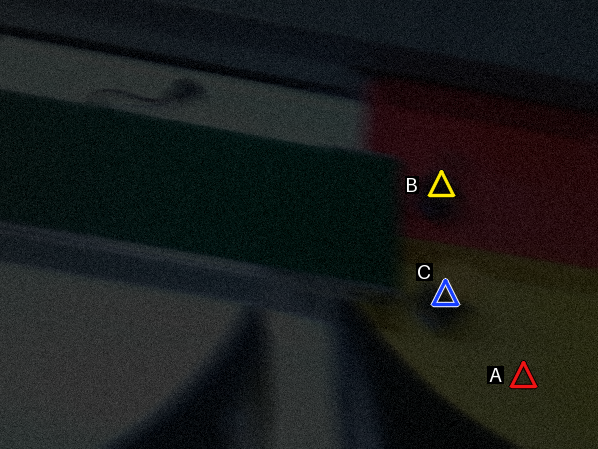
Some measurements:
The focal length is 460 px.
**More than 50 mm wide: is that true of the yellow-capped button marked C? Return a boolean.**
false

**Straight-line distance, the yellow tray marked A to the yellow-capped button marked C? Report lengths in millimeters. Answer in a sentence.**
distance from the yellow tray marked A to the yellow-capped button marked C is roughly 120 mm

